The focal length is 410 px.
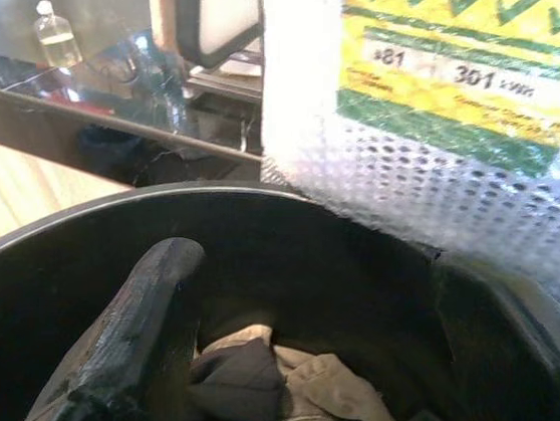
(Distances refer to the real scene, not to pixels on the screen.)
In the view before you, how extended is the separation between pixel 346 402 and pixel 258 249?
4.65 inches

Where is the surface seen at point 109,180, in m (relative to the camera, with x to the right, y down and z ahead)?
(-0.205, -0.036, 0.491)

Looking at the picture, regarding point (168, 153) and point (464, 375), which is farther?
point (168, 153)

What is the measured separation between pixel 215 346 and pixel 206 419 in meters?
0.064

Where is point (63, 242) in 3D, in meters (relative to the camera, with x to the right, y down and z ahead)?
(-0.117, 0.017, 0.219)

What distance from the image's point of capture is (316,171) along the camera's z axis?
0.220 m

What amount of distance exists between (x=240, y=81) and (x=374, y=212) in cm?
24.8

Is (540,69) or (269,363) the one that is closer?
(540,69)

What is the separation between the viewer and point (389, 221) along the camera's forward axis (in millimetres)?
213

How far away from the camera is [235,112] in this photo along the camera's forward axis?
15.81 inches

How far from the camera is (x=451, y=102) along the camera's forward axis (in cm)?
15.0

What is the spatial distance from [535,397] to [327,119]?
0.489ft

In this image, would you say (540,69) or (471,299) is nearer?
(471,299)

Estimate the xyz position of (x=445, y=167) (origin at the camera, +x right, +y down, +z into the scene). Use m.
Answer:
(0.070, -0.018, 0.171)

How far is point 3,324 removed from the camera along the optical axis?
0.212m

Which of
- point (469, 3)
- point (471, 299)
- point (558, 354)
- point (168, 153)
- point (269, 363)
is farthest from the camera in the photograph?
point (168, 153)

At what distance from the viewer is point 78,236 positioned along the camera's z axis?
0.222 m

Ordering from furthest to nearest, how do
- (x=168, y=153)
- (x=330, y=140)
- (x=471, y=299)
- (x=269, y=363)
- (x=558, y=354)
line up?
1. (x=168, y=153)
2. (x=269, y=363)
3. (x=330, y=140)
4. (x=471, y=299)
5. (x=558, y=354)

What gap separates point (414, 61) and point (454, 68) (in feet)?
0.047

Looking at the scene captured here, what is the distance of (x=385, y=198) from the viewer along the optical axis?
8.03 inches

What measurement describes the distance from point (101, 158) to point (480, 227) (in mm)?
414

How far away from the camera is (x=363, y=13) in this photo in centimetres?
14.7

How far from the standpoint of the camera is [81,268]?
232mm
